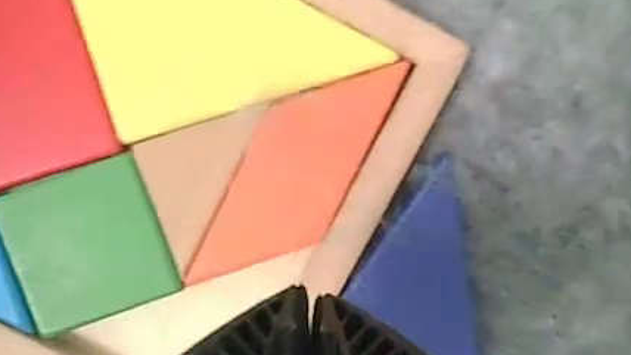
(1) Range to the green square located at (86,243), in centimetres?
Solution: Roughly 15.7 cm.
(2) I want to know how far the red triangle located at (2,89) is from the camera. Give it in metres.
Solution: Roughly 0.154 m.
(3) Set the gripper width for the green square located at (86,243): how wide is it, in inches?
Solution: Roughly 1.4 in.
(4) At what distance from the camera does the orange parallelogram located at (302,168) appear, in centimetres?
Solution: Roughly 15.9 cm.
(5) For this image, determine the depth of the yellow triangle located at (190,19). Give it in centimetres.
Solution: Roughly 15.5 cm.
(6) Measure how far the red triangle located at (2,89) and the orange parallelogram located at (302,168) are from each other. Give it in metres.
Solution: Roughly 0.071 m.
